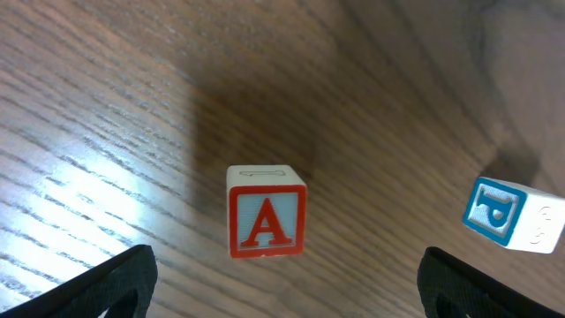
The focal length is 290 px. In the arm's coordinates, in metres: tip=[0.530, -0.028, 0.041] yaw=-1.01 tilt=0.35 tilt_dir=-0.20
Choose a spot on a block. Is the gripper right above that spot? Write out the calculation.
Block: at (267, 191)
Spot straight below the gripper: (272, 238)
Error right in the image ≈ -0.002 m
Error up in the image ≈ 0.019 m
Image right, in the arm's axes = (cos(yaw), sin(yaw)) = (cos(-1.01), sin(-1.01)) = (0.532, -0.847)
Image up, in the arm's axes = (-sin(yaw), cos(yaw)) = (0.847, 0.532)
Move = error right * image right + error up * image up = -0.002 * (0.532, -0.847) + 0.019 * (0.847, 0.532) = (0.015, 0.012) m
Goal = tip + move = (0.530, -0.028) + (0.015, 0.012) = (0.545, -0.016) m
Distance to move = sqrt(0.015^2 + 0.012^2) = 0.019 m
Lined up (within 0.02 m)? 0.019 < 0.02, so yes
